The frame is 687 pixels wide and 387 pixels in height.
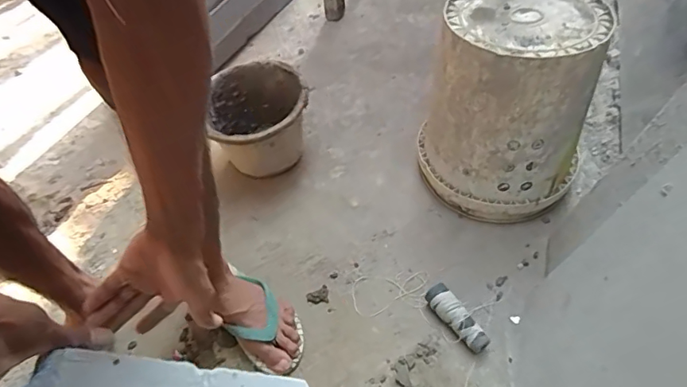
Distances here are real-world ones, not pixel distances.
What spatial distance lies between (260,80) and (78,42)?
1.992ft

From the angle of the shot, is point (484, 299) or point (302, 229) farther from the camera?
point (302, 229)

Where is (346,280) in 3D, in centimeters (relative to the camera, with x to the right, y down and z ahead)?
(0.5, 15.6, 84.4)

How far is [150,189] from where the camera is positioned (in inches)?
17.27

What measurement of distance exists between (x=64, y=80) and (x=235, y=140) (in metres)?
0.90

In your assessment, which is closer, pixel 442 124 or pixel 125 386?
pixel 125 386

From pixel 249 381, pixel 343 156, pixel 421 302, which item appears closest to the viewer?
pixel 249 381

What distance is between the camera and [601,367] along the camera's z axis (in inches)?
22.24

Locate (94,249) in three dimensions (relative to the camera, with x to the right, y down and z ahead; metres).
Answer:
(-0.481, 0.109, 0.921)

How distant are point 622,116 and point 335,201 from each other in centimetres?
65.1

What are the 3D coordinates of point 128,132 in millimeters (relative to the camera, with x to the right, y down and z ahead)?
(-184, -52, 413)

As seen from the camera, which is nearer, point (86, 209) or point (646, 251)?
point (646, 251)

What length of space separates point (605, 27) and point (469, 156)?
280 mm

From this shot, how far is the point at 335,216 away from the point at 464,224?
0.837ft

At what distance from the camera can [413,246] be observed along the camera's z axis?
888 mm

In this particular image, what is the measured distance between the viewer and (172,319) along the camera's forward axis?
2.642 ft

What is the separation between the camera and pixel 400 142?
106.5 cm

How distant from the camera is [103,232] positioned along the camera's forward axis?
3.119ft

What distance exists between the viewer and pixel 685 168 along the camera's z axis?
19.76 inches

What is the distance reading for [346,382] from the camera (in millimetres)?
714

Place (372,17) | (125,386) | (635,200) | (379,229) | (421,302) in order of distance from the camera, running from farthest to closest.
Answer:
(372,17) > (379,229) > (421,302) > (635,200) > (125,386)

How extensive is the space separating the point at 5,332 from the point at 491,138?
70.1 cm

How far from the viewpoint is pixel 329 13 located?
144.3cm
